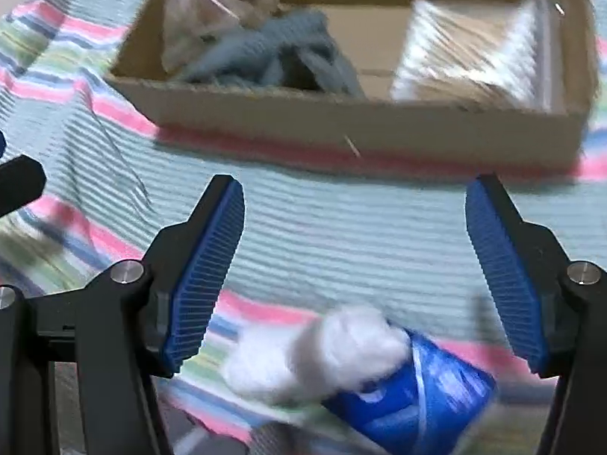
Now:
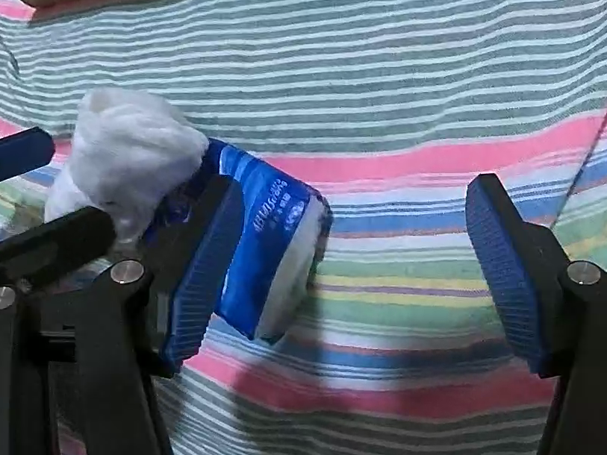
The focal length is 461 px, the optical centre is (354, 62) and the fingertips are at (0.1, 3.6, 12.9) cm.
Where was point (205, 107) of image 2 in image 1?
[394, 298]
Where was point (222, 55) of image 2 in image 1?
[415, 256]
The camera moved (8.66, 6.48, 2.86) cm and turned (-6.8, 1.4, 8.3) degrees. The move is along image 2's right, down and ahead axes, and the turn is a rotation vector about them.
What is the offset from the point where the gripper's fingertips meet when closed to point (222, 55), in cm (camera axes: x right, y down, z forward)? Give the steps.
Match in image 1: (415, 256)
Lens distortion: significant, but it mostly cancels in the depth
With the camera's turn undone = (415, 256) rotated by (6.8, -1.4, -8.3) degrees = (424, 185)
Parallax in x = 424 - 222 = 202 px
Pixels from centre = 424 - 354 = 70 px
Depth = (focal length * move right - pixels from centre * move ahead) / parallax = (461 * 8.66 - 70 * 2.86) / 202 = (3992.26 - 200.2) / 202 = 3792.06 / 202 = 18.8 cm
Right of the camera = (x - centre x) * depth / focal length = (222 - 354) * 18.8 / 461 = -5.4 cm
Down from the camera = (y - centre y) * depth / focal length = (55 - 62) * 18.8 / 461 = -0.3 cm
Offset = (right, down, depth) - fingertips = (-5.4, -0.3, 18.8) - (0.1, 3.6, 12.9) = (-5.5, -3.9, 5.9) cm
If I closed now, would that point be between the fingertips? no
